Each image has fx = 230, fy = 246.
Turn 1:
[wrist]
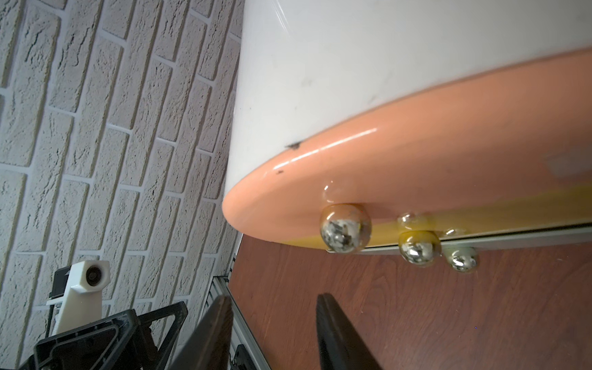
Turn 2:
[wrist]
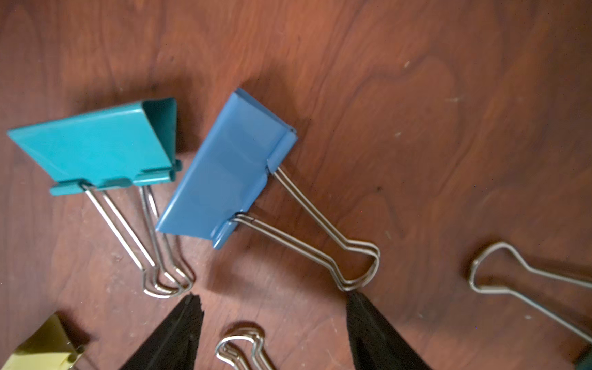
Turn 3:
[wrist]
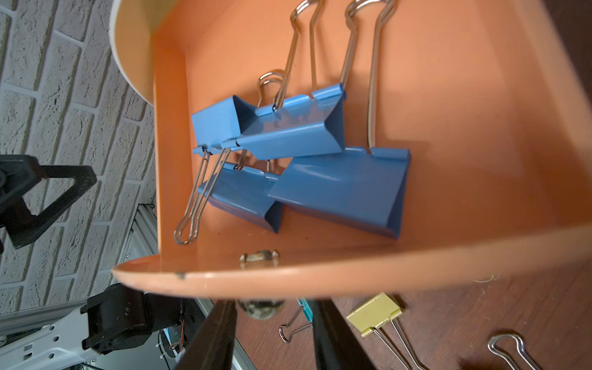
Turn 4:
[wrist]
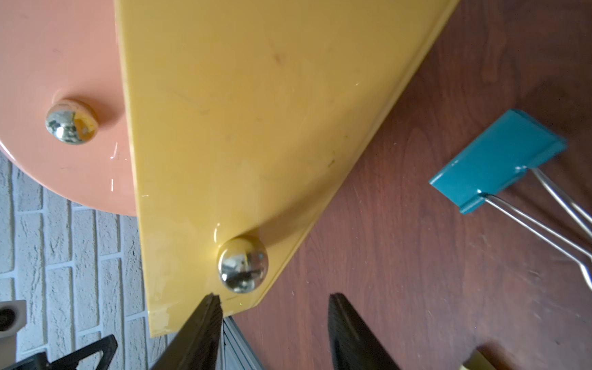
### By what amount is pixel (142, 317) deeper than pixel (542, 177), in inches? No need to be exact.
16

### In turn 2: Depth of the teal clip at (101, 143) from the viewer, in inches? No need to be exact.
3

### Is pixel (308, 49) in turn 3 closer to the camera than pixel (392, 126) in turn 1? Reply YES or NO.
NO.

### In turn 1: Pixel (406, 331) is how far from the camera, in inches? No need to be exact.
11

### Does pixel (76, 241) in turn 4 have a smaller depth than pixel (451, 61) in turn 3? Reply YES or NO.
NO.

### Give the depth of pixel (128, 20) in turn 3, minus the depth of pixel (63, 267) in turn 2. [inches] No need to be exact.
1

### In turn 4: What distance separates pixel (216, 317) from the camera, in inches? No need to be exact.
3

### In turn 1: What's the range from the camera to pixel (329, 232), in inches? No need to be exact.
4

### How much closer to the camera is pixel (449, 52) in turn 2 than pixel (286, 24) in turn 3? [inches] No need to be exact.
2

